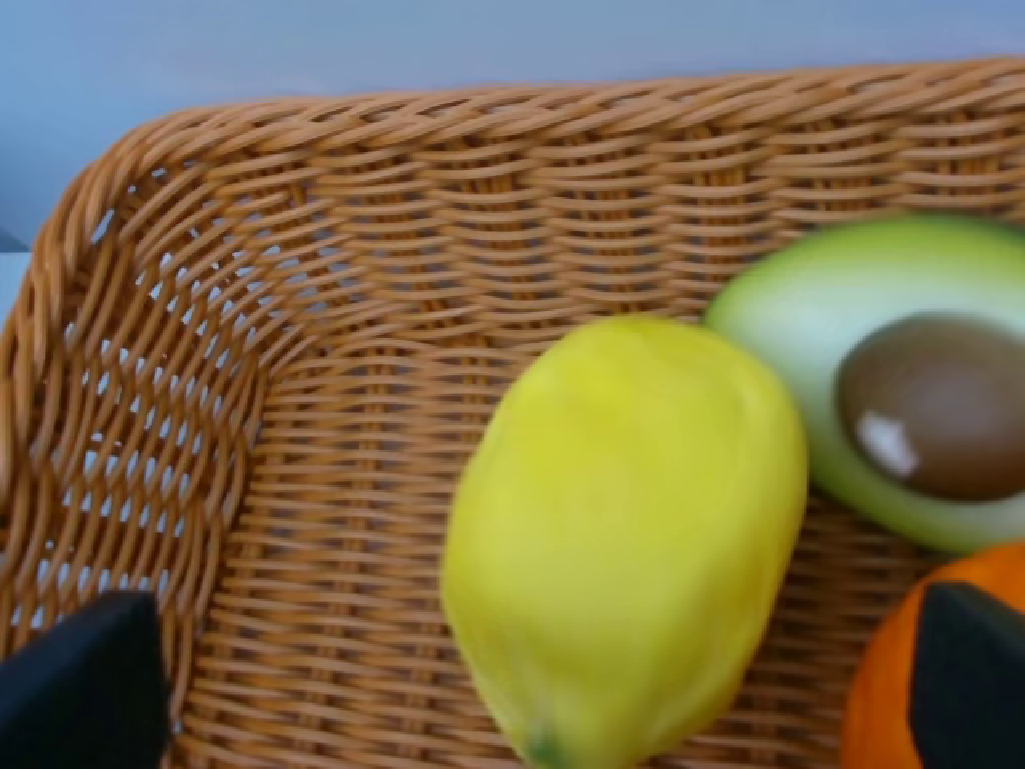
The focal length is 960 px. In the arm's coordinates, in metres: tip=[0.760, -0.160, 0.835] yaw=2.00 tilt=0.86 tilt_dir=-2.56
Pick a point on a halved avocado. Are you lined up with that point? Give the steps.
Halved avocado: at (897, 385)
Spot straight below the gripper: (577, 682)
Error right in the picture ≈ 0.057 m
Error up in the picture ≈ 0.050 m
Picture right, in the arm's axes = (cos(yaw), sin(yaw)) = (cos(2.00), sin(2.00)) = (-0.416, 0.909)
Picture up, in the arm's axes = (-sin(yaw), cos(yaw)) = (-0.909, -0.416)
Move = error right × picture right + error up × picture up = 0.057 × (-0.416, 0.909) + 0.050 × (-0.909, -0.416) = (-0.069, 0.031) m
Goal = tip + move = (0.760, -0.160) + (-0.069, 0.031) = (0.691, -0.129) m
Distance to move = √((-0.069)² + 0.031²) = 0.076 m
Lined up (within 0.02 m)? 0.076 ≥ 0.02, so no
